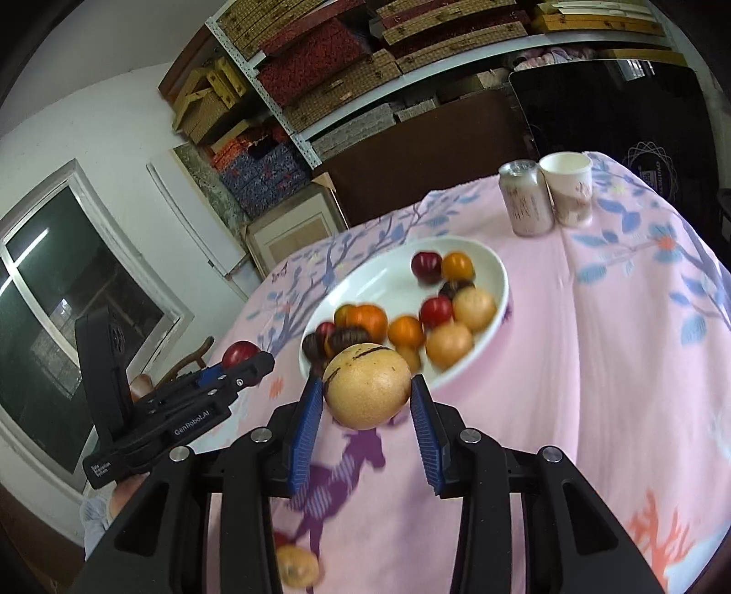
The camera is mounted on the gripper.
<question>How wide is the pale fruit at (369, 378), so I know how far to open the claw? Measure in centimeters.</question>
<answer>around 3.9 centimeters</answer>
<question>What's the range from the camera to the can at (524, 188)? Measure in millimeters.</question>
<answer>around 279 millimeters</answer>
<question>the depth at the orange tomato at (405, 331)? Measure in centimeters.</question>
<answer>around 27.4 centimeters</answer>
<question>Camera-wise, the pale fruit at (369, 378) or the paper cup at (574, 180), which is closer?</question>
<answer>the pale fruit</answer>
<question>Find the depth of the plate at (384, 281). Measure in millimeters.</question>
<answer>around 404 millimeters</answer>
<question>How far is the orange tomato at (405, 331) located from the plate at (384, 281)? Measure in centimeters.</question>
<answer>around 14.5 centimeters</answer>
